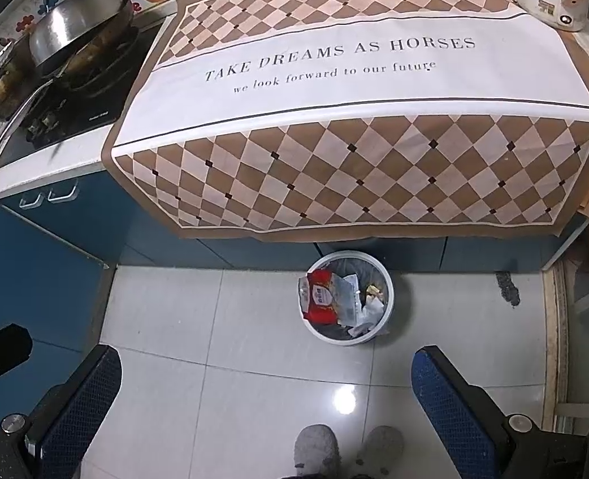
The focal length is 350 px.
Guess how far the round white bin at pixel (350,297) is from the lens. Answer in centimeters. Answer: 93.6
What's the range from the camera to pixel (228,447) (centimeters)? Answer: 100.6
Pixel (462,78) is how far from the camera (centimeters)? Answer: 40.4
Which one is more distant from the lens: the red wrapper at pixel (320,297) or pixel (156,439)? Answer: pixel (156,439)
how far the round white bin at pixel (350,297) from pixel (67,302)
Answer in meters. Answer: 1.094
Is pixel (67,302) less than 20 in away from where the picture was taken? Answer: no
